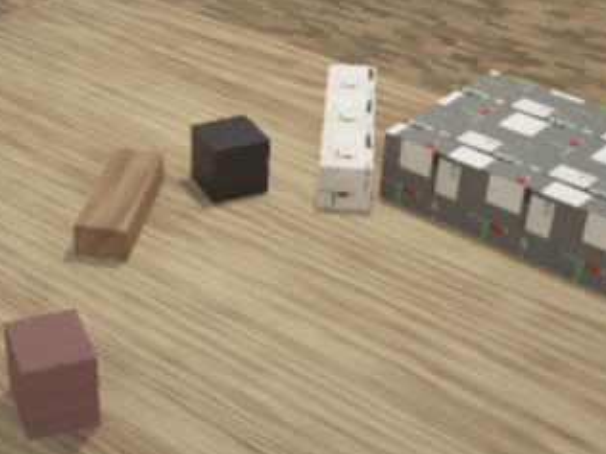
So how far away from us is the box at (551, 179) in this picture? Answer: 35.6 in
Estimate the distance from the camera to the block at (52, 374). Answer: 27.4 in
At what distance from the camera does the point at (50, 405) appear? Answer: 27.9 in
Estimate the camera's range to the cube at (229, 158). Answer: 37.4 in
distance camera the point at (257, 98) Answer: 44.5 in
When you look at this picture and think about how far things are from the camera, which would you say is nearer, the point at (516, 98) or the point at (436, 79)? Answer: the point at (516, 98)
